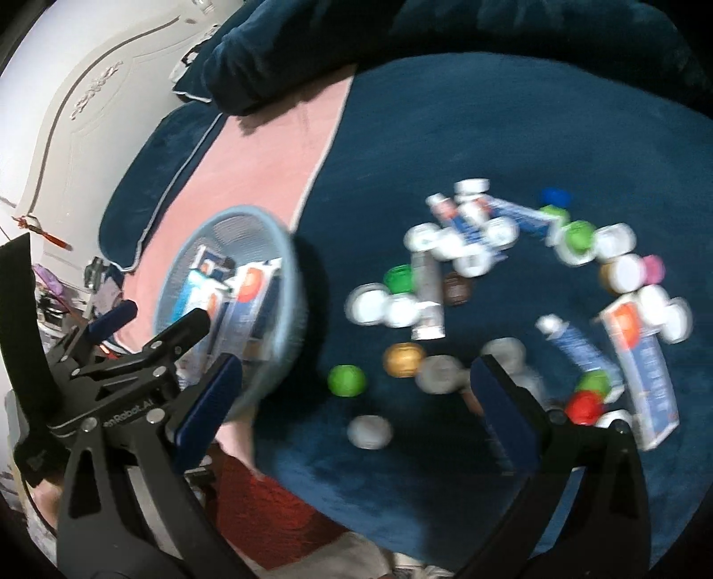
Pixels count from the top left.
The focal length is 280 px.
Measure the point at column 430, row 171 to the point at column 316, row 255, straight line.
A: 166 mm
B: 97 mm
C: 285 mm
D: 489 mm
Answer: A
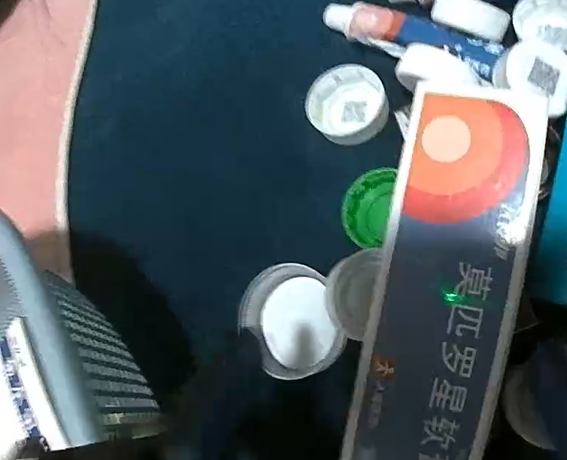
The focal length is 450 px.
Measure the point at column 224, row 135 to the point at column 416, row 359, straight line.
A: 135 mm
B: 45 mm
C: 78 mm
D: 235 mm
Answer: A
